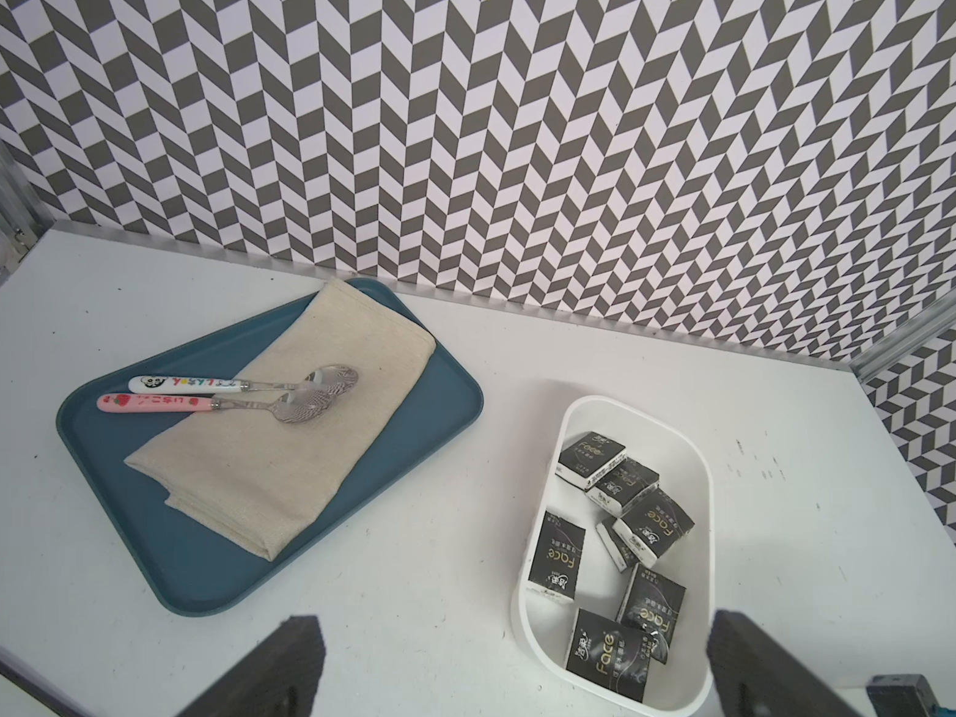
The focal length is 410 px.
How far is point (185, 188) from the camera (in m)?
0.428
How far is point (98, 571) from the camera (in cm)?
30.3
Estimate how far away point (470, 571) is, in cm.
37.1
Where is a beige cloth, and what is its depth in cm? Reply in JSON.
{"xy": [280, 455], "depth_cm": 37.1}
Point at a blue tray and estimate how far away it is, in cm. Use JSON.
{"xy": [433, 442], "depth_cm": 42.5}
